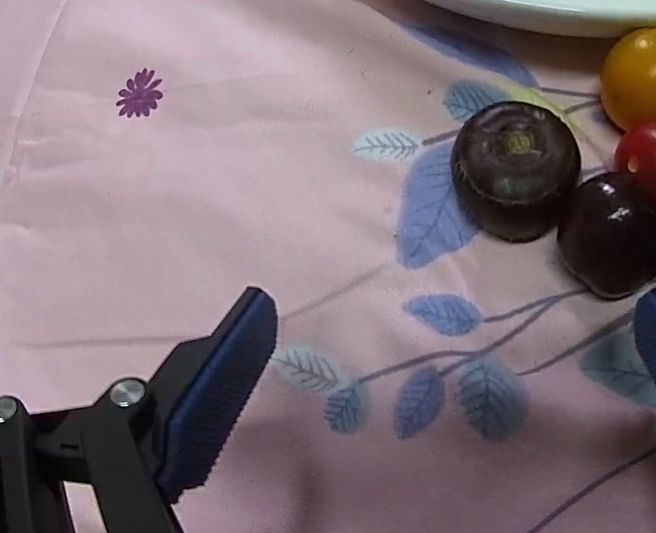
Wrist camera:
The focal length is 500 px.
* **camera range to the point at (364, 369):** 0.142 m
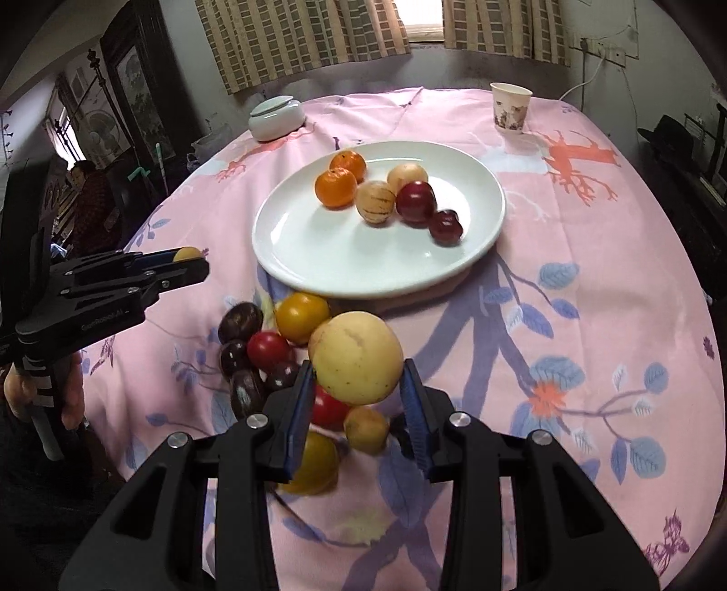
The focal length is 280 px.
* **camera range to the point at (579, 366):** 0.148 m
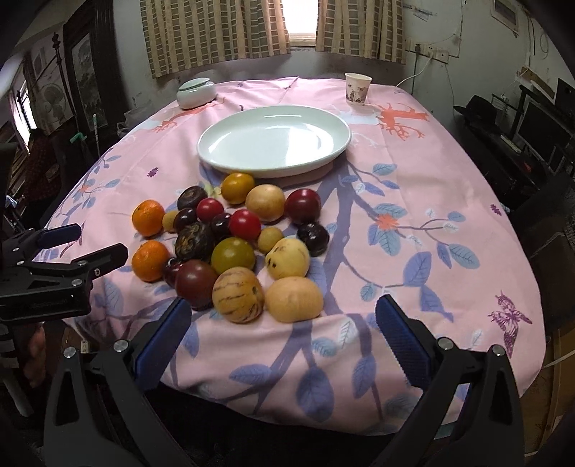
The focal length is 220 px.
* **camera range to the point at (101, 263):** 0.113 m
